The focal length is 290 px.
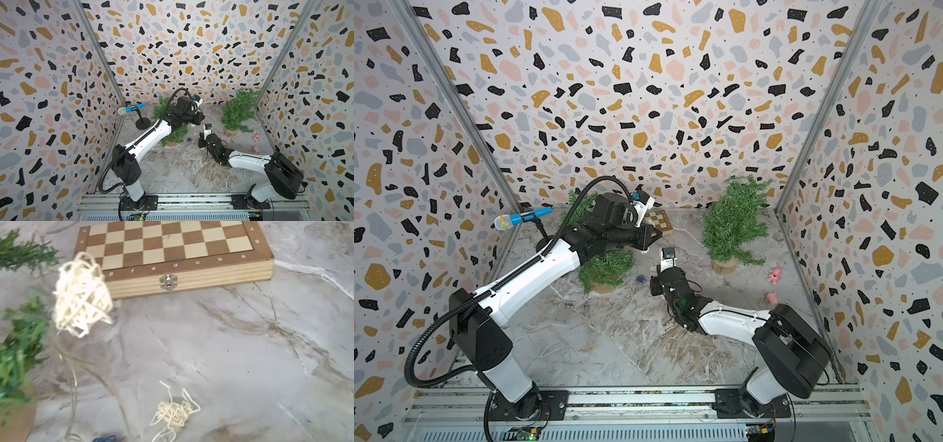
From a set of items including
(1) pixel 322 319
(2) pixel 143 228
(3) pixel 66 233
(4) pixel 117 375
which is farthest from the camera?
(3) pixel 66 233

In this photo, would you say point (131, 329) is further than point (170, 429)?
Yes

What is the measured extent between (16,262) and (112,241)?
0.576ft

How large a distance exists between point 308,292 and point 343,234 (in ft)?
0.381

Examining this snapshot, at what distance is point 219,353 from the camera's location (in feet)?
0.966

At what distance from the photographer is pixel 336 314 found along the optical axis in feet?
1.036

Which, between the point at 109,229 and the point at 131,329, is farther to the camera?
the point at 109,229

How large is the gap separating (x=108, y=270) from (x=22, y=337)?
200mm

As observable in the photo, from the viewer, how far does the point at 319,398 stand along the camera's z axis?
0.863 feet

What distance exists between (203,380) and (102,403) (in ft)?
0.317

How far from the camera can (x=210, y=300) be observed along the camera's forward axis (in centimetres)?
33.9

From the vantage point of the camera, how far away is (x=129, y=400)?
0.269 meters

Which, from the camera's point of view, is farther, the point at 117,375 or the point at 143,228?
the point at 143,228

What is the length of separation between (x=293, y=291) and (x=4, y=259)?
29.3 cm

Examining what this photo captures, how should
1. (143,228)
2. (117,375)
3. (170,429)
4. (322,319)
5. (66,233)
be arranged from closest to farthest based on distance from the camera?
(170,429) → (117,375) → (322,319) → (143,228) → (66,233)

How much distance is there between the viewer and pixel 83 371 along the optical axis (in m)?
0.290

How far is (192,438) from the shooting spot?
24.6cm

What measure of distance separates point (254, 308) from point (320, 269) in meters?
0.100

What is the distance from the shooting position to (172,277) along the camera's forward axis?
1.089 feet

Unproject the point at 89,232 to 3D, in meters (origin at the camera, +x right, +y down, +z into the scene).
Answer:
(-0.127, -0.133, 0.391)

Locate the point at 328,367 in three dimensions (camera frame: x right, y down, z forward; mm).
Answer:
(134, 29, 280)

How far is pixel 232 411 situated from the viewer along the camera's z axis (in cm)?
25.9

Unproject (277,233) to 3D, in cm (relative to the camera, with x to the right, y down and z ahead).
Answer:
(13.3, -12.6, 40.5)
